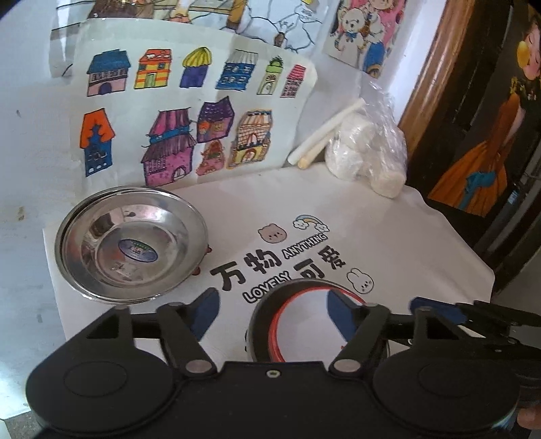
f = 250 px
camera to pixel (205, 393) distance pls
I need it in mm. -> About 49 mm
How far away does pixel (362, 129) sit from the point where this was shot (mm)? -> About 451 mm
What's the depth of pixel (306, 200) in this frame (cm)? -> About 42.8 cm
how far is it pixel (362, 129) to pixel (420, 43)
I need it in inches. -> About 15.1 in
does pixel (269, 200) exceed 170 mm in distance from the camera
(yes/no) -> Yes
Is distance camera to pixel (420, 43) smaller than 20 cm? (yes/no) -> No
